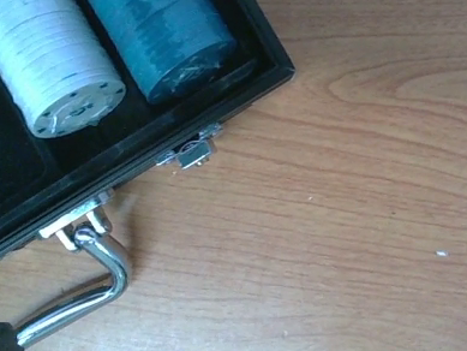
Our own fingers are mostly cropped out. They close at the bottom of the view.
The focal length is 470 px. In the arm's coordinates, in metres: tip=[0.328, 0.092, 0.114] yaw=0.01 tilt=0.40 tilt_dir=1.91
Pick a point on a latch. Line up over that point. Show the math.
Latch: pixel (195, 149)
Going straight down, the gripper lands at: (283, 244)
Error right in the picture ~ -0.032 m
Error up in the picture ~ 0.040 m
Picture right, in the arm's axes = (cos(yaw), sin(yaw)) = (cos(0.01), sin(0.01)) = (1.000, 0.010)
Picture up, in the arm's axes = (-sin(yaw), cos(yaw)) = (-0.010, 1.000)
Move = error right * picture right + error up * picture up = -0.032 * (1.000, 0.010) + 0.040 * (-0.010, 1.000) = (-0.032, 0.040) m
New position = tip + move = (0.328, 0.092) + (-0.032, 0.040) = (0.296, 0.132) m
Distance to move = sqrt((-0.032)**2 + 0.040**2) = 0.051 m
Lined up before moving (within 0.02 m)? 0.051 >= 0.02, so no
